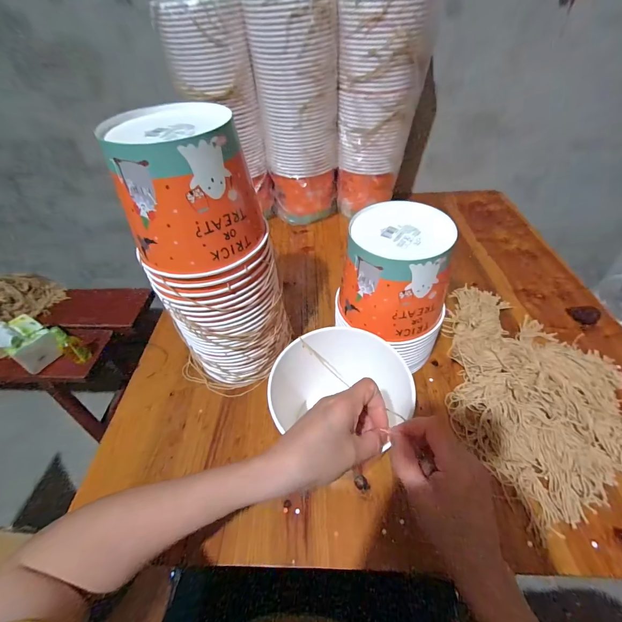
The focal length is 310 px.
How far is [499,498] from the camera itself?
37.5cm

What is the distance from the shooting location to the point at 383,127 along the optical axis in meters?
0.630

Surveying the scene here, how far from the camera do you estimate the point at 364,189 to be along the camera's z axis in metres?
0.721

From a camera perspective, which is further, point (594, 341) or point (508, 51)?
point (508, 51)

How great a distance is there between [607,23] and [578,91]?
4.67 inches

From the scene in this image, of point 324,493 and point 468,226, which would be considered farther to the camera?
point 468,226

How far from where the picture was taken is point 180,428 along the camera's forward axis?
472mm

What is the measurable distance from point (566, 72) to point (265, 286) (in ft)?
2.832

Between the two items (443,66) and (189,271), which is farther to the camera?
(443,66)

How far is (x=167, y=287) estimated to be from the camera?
14.15 inches

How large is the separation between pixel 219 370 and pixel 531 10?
3.069 feet

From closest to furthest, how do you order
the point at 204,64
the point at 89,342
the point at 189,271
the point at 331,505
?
1. the point at 189,271
2. the point at 331,505
3. the point at 204,64
4. the point at 89,342

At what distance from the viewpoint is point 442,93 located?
0.731 m

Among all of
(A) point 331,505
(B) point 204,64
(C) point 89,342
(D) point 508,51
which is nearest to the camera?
(A) point 331,505

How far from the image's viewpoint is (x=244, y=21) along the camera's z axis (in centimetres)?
55.8

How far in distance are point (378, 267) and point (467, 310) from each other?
283 mm

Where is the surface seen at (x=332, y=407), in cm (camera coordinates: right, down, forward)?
(1.9, 8.7, 27.6)

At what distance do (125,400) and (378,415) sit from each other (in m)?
0.438

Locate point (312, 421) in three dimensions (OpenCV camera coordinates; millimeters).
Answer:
(2, 96, 269)

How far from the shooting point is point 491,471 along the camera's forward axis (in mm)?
392

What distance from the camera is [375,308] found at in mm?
398

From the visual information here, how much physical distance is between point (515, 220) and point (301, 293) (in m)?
0.564

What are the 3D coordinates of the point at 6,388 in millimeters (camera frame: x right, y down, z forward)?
(-1189, 302, 1199)
